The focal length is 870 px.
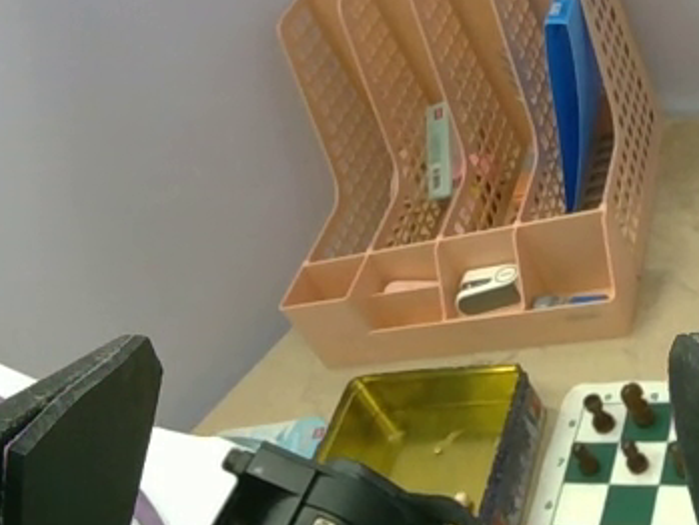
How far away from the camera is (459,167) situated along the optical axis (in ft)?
3.118

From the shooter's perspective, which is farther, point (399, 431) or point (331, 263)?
point (331, 263)

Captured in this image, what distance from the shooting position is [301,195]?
3.320 feet

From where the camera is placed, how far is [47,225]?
84.9 centimetres

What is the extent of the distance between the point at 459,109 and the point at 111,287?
0.406 metres

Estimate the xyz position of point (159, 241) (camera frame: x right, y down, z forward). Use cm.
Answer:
(-19.5, -2.2, 92.0)

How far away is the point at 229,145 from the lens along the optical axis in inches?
37.33

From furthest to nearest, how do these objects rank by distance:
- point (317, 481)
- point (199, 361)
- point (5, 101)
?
point (199, 361)
point (5, 101)
point (317, 481)

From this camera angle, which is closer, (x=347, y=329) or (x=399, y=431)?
(x=399, y=431)

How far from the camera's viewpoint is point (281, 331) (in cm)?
102.6

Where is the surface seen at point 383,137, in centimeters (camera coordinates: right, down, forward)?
(3.9, -13.7, 95.4)

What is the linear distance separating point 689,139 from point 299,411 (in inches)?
19.06

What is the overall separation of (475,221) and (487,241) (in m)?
0.110

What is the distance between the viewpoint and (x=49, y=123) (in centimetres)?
83.6

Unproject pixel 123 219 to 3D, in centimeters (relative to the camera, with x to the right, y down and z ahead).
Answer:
(-22.5, -4.3, 89.3)

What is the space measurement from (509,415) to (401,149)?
41.1 cm

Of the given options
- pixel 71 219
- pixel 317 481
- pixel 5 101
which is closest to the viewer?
pixel 317 481

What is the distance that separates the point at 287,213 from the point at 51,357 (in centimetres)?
29.7

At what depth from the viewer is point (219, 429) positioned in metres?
0.917

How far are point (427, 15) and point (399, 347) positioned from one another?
342 mm

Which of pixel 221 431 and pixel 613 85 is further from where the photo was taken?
pixel 221 431

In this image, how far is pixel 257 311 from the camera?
39.44 inches

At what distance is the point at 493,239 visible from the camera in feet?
2.531
